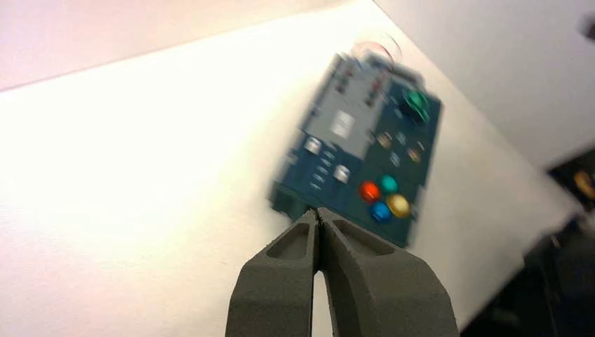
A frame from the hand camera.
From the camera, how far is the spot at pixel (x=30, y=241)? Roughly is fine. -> 422 mm
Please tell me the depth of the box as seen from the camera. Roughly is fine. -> 499 mm
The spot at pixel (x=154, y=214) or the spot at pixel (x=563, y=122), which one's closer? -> The spot at pixel (x=154, y=214)
